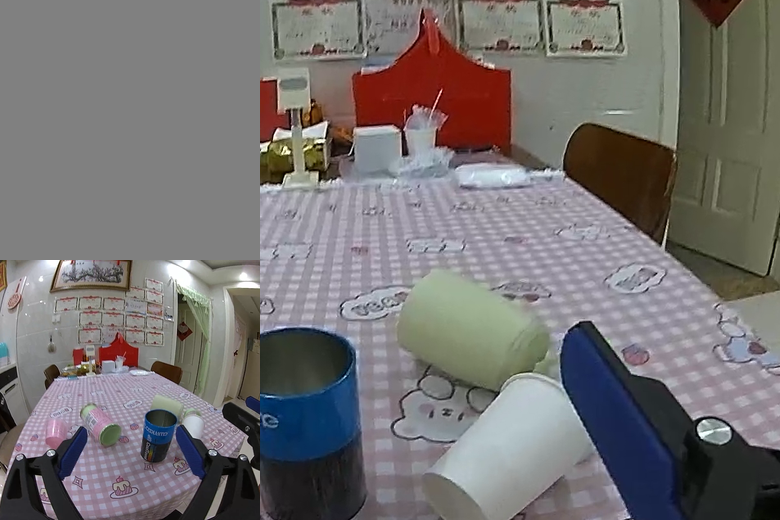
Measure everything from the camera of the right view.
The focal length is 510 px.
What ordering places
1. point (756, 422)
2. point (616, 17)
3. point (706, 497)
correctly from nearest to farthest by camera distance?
point (706, 497) < point (756, 422) < point (616, 17)

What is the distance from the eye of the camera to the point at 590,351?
0.113m

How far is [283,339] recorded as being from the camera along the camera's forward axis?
0.828 feet

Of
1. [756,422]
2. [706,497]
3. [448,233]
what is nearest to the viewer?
[706,497]

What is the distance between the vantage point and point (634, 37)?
151.4 centimetres

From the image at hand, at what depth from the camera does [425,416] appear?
1.201ft

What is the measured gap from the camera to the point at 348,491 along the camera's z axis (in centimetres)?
25.0

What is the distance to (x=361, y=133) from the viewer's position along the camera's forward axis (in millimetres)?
1024

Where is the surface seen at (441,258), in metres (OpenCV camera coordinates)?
(-0.100, -0.002, 0.639)

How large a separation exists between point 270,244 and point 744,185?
7.346 feet

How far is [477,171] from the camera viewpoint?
3.164 feet

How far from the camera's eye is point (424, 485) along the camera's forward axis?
0.270 m

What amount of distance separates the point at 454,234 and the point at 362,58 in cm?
86.5

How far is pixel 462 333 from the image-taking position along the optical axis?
37.6 centimetres

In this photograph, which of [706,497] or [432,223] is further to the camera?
[432,223]

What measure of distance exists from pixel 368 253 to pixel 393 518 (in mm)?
419

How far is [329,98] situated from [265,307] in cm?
102.6

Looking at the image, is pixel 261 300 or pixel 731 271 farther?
pixel 731 271

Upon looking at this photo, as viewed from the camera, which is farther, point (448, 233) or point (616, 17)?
point (616, 17)

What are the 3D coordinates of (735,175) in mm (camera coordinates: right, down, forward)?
(1090, -366, 2332)

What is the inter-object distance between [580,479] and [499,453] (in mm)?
88

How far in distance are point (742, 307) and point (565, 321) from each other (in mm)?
1847

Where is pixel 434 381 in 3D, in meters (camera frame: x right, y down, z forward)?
(-0.066, 0.100, 0.406)
